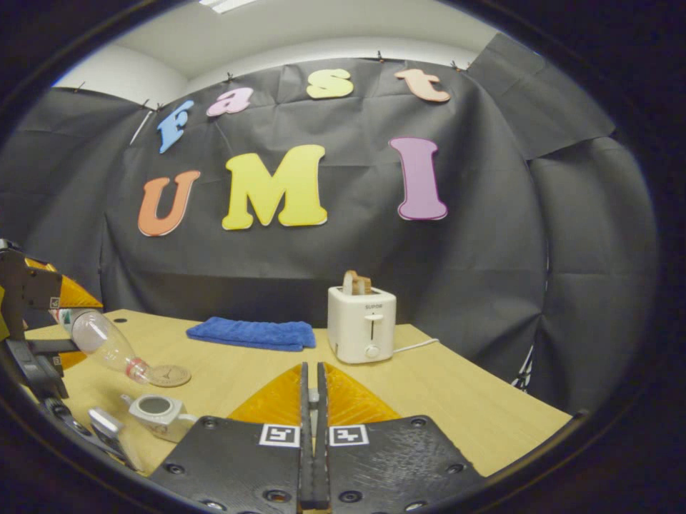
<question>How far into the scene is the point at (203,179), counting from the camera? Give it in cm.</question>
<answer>74.5 cm</answer>
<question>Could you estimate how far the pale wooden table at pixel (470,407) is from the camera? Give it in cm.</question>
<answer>23.3 cm</answer>
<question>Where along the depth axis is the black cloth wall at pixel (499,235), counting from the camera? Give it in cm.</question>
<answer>58.4 cm</answer>
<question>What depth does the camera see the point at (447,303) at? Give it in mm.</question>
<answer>637 mm</answer>
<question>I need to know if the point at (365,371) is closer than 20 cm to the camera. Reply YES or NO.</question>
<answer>NO</answer>
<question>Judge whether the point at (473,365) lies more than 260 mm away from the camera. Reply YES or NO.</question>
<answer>YES</answer>
